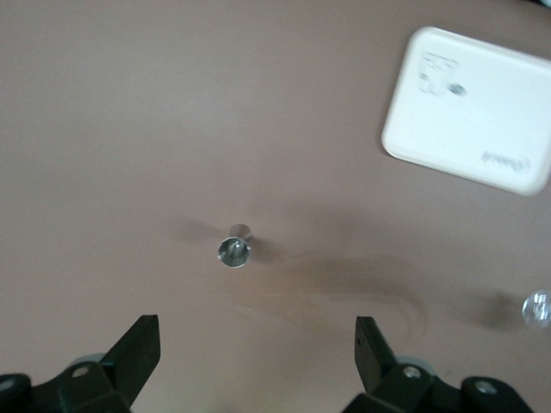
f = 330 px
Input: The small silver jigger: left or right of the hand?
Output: Should be left.
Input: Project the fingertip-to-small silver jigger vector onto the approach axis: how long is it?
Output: 0.348 m along the approach axis.
